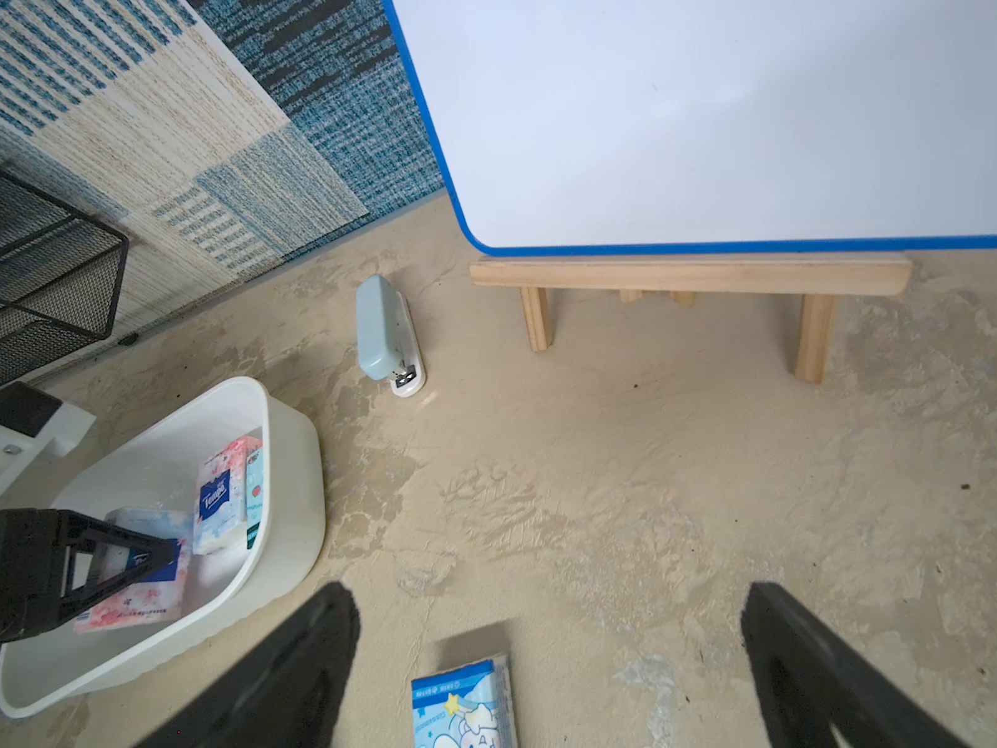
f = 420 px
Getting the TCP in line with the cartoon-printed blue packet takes 4.7 cm to the left and 16.4 cm down.
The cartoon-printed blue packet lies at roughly 22.5 cm from the camera.
